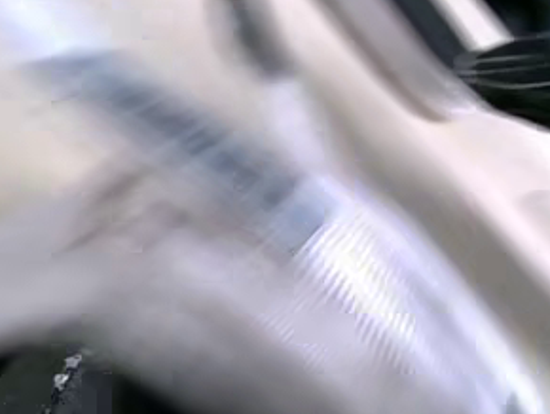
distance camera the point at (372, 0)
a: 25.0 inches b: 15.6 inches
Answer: b
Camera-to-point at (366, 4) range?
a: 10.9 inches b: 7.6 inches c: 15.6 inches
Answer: c
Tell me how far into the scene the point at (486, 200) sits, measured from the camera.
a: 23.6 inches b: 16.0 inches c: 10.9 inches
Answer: b
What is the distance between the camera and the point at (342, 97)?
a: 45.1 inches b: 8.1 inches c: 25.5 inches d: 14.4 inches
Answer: d
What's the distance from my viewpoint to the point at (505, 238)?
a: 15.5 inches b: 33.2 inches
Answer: a
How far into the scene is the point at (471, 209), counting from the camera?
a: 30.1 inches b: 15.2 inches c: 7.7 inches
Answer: b
